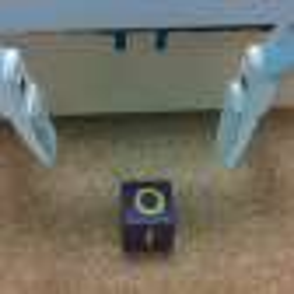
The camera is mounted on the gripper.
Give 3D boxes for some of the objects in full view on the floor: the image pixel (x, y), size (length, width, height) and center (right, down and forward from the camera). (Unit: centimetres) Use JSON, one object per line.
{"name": "purple cube", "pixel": [148, 218], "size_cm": [3.5, 3.4, 3.4], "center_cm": [0.0, 4.9, 25.7]}

